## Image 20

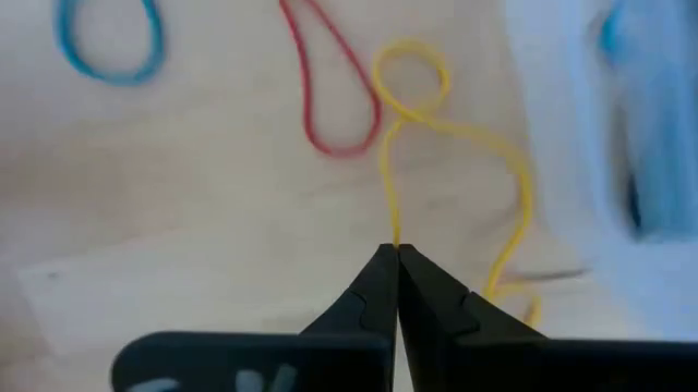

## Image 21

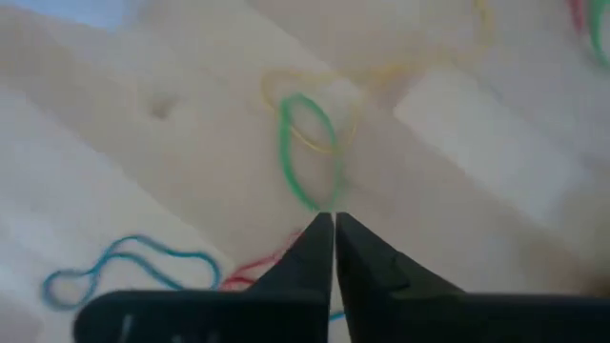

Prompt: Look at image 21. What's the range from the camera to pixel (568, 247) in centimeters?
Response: Seen from the camera, pixel (568, 247) lies at a depth of 18.7cm.

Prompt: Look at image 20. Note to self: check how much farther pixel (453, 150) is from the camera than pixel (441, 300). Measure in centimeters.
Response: Measured from the camera, pixel (453, 150) sits behind pixel (441, 300) by 6.0cm.

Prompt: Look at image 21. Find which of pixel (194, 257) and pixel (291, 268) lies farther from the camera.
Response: Looking at pixel (194, 257) and pixel (291, 268), the one further back is pixel (194, 257).

